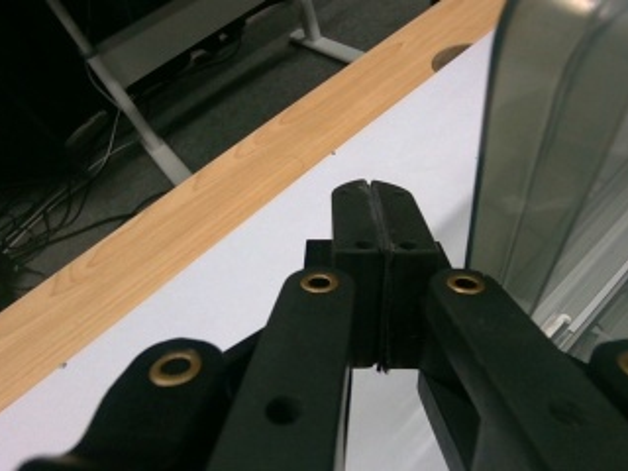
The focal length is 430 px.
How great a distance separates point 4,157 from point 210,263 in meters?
1.440

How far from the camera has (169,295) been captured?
249mm

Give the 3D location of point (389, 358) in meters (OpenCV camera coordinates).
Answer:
(0.016, 0.025, 0.087)

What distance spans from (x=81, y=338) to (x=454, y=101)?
0.288 m

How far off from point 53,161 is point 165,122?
43.2 cm

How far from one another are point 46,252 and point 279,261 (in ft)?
4.625

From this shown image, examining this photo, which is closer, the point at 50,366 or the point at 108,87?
the point at 50,366

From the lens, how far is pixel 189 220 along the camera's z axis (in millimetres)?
314

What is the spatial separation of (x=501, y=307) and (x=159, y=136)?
1721 mm

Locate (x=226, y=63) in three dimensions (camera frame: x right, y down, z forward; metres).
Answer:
(-0.373, -0.740, 1.857)

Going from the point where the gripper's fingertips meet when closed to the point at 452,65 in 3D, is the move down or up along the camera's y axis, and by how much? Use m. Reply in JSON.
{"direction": "up", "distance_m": 0.122}

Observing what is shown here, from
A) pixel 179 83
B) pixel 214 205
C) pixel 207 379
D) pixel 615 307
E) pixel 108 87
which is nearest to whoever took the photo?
pixel 207 379

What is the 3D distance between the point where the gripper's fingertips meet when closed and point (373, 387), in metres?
0.106

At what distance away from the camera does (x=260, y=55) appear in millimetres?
1825

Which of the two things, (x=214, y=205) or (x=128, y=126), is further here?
(x=128, y=126)

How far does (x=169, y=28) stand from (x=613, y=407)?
162.6 centimetres

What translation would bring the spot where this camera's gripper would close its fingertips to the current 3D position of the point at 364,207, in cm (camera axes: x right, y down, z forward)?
(0.1, -0.2, -0.4)

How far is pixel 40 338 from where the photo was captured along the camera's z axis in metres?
0.282

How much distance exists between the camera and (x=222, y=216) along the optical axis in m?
0.307

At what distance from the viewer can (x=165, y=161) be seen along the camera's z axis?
1.480 m

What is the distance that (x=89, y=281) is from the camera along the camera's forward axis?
0.303 meters

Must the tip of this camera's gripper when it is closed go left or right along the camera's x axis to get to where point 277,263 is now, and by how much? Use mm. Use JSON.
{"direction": "left", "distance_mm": 31}

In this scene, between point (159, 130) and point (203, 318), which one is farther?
point (159, 130)

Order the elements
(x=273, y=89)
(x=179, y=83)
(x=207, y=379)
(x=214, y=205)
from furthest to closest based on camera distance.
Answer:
(x=179, y=83)
(x=273, y=89)
(x=214, y=205)
(x=207, y=379)

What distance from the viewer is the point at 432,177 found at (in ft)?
0.816

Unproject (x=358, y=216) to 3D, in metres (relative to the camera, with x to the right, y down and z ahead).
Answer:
(0.010, -0.004, 0.098)

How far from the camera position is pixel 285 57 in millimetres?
1764
